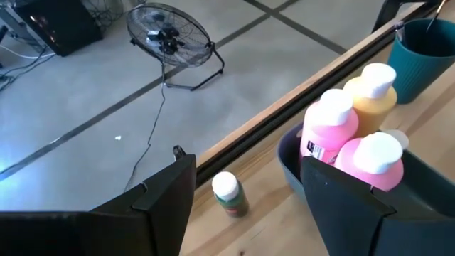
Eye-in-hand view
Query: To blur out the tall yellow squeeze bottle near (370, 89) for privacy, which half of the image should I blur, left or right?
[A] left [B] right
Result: [B] right
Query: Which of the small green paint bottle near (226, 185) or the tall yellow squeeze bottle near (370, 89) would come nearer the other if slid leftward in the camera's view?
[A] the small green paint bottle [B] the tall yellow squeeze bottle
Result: [B] the tall yellow squeeze bottle
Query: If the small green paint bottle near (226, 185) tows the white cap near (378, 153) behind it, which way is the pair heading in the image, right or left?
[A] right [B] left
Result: [B] left
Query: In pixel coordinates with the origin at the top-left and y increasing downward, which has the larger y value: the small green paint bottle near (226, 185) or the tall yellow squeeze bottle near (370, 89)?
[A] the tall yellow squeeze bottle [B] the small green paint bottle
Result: [B] the small green paint bottle
